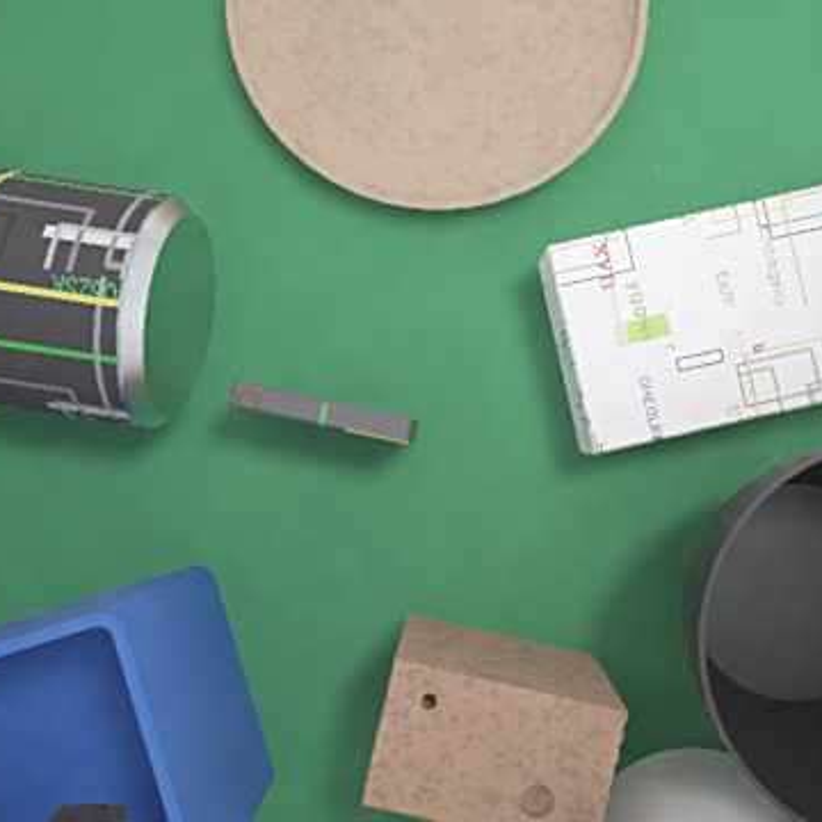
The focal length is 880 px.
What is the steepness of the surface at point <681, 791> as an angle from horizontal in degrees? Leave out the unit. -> 86
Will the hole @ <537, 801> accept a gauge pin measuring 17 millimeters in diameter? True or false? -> false
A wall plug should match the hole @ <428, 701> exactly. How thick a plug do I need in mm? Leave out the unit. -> 4
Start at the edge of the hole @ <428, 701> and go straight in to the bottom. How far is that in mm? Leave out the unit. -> 7
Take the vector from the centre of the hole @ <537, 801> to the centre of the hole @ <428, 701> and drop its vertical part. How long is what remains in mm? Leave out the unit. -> 38
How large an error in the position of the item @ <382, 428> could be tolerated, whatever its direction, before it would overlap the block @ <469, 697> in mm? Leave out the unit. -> 55
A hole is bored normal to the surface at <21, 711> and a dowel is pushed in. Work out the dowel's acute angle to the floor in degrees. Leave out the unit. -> 90
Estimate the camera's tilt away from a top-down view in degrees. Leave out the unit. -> 4
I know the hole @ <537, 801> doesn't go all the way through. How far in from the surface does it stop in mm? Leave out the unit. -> 4
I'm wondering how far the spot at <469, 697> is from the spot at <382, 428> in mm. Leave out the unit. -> 75
